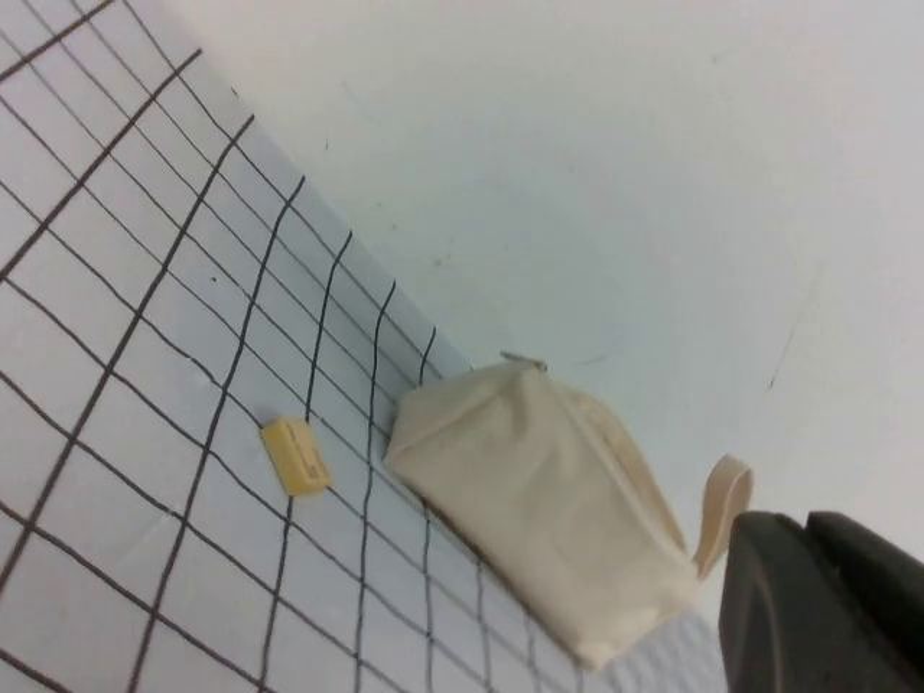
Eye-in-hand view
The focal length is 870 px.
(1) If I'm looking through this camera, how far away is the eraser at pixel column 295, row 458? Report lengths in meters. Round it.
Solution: 0.39
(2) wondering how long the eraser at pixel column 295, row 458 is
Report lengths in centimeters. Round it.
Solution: 4
